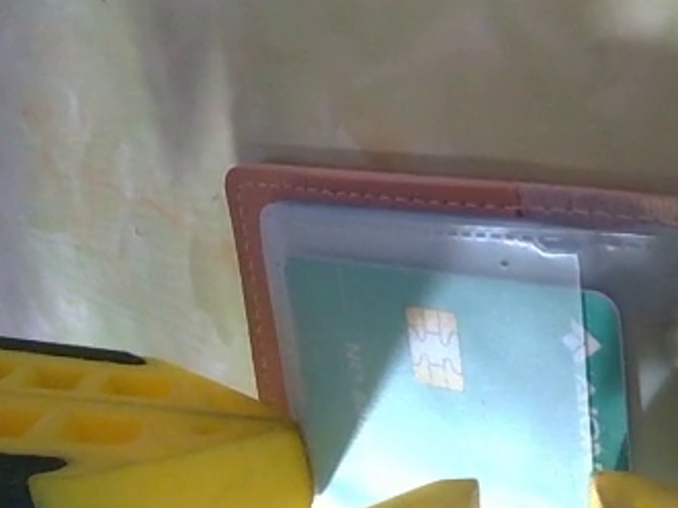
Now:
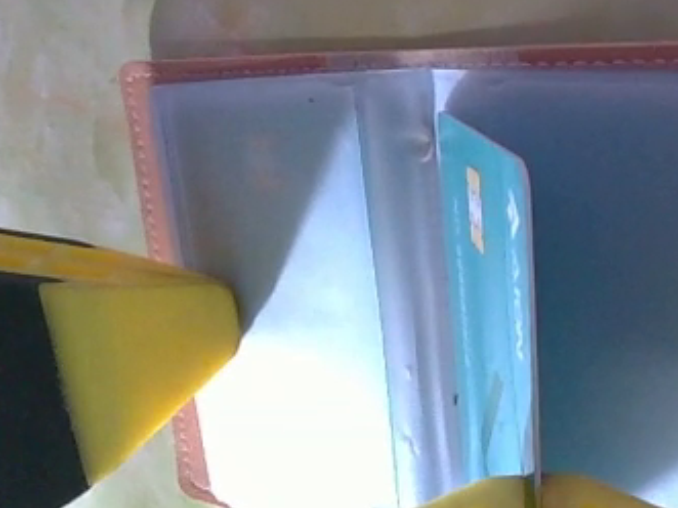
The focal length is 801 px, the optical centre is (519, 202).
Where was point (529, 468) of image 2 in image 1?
moved
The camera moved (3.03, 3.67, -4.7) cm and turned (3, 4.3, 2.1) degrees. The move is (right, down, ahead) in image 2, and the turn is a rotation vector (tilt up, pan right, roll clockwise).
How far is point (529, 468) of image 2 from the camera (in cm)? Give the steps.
In image 1: it moved, so can't triangulate
Depth ≈ 10.4 cm
